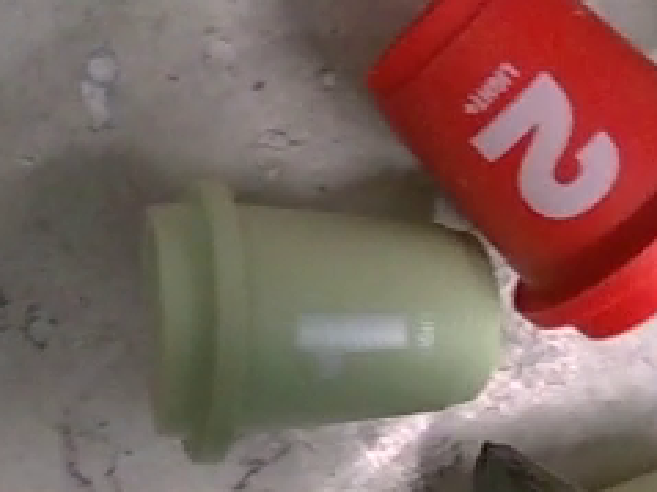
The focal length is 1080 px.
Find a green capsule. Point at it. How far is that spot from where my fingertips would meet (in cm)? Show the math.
Where the fingertips would meet: at (190, 463), depth: about 15.0 cm
Green capsule: at (320, 328), depth: about 12.8 cm
Ahead = object depth - fingertip depth = 12.8 - 15.0 = -2.2 cm
Right of the fingertips: about 1.6 cm
Down from the fingertips: about -1.9 cm
Straight-line distance = sqrt(ahead^2 + right^2 + down^2) = sqrt((-2.2)^2 + 1.6^2 + (-1.9)^2) = 3.3 cm
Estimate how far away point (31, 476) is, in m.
0.169
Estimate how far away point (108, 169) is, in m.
0.151
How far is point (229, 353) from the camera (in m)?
0.124
